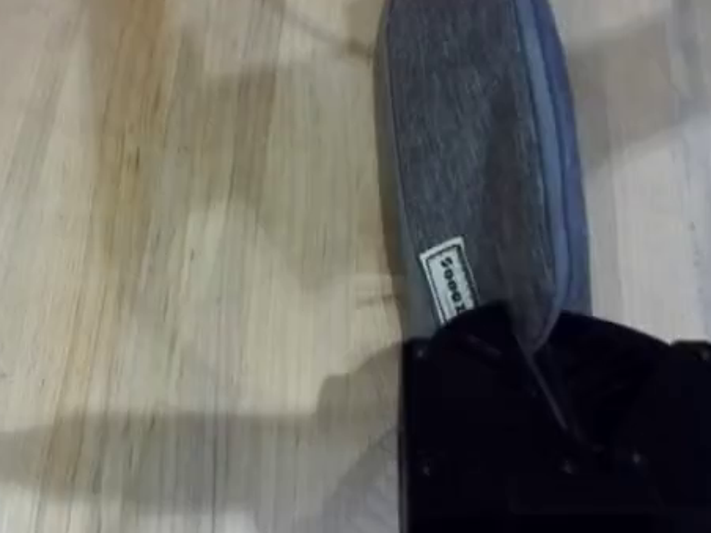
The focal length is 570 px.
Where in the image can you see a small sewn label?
(444, 282)

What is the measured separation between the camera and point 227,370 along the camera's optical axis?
0.239 meters

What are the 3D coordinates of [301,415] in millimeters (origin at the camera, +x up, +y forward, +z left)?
(-62, 238, 22)

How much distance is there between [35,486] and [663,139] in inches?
13.59

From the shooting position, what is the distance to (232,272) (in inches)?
9.90

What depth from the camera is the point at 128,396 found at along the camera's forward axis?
22.9 centimetres

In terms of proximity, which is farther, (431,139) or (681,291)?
(681,291)

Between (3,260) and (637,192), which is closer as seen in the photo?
(3,260)

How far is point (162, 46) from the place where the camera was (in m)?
0.278

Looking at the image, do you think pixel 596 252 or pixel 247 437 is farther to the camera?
pixel 596 252

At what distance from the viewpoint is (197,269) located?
249 millimetres

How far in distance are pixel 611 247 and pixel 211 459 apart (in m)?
0.217

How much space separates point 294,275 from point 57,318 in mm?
95

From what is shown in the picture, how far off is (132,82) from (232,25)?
2.23 inches

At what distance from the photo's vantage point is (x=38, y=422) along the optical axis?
22.1 cm

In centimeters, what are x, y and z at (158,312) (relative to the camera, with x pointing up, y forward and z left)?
(-1.9, 24.1, 8.1)

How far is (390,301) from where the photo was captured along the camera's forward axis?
0.854ft

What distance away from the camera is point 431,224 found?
0.731 ft
